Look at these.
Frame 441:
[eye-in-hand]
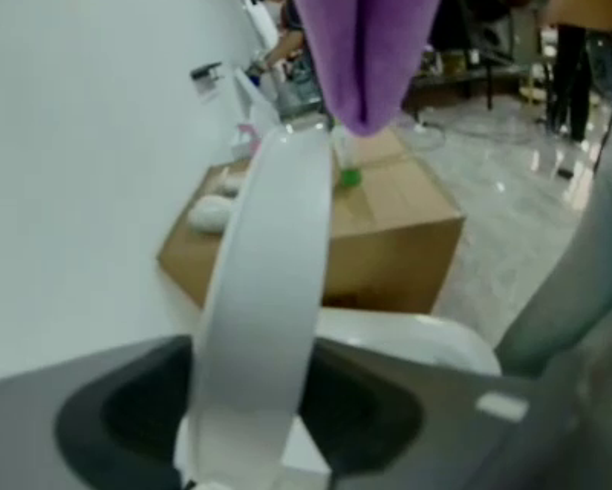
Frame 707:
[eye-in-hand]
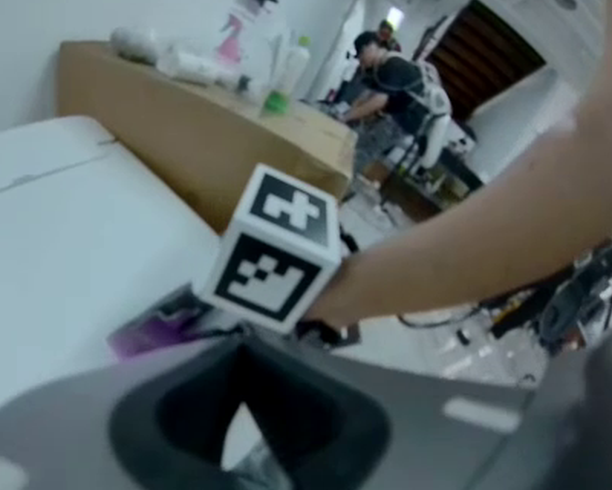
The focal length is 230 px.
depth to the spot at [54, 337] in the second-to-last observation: 268 mm
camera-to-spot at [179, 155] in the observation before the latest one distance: 738 mm
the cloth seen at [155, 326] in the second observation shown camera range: 192 mm
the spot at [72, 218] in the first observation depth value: 331 mm
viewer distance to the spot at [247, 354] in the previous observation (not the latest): 77 mm
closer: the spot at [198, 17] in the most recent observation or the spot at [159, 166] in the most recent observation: the spot at [159, 166] in the most recent observation
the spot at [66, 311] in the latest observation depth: 157 mm
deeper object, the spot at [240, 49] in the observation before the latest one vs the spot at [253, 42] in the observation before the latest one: the spot at [253, 42] in the observation before the latest one
